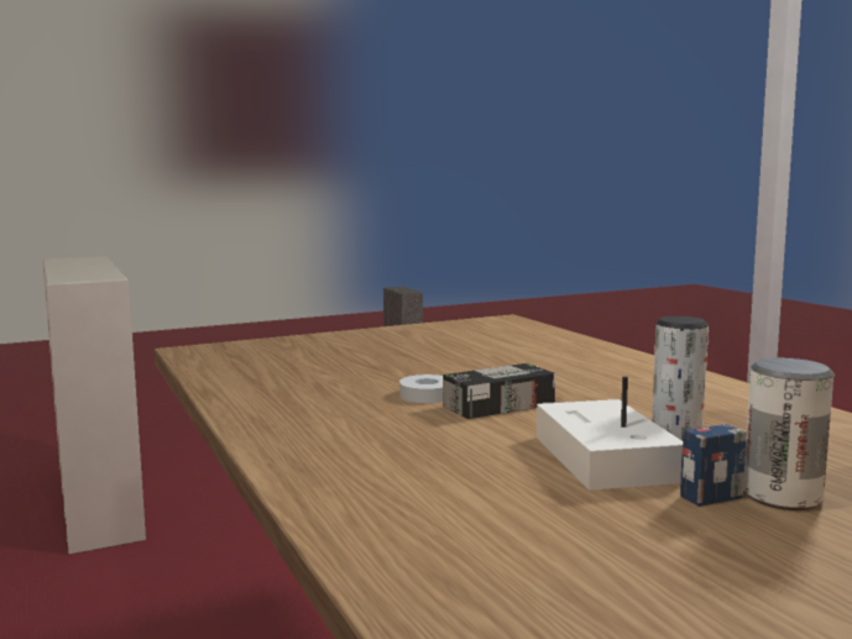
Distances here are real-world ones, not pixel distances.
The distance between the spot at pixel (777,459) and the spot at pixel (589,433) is 17.0 cm.
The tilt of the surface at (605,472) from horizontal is 90 degrees.
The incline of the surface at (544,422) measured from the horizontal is 89 degrees.
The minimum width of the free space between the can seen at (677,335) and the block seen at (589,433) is 2.4 cm.
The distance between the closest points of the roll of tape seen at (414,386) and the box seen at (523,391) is 2.0 cm.
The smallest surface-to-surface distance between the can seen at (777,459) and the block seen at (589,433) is 5.1 cm.
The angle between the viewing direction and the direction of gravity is 80 degrees.
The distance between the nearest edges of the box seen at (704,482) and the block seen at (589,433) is 2.5 cm.
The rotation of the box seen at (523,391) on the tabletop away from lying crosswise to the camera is 28 degrees.
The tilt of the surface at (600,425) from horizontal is 0 degrees.
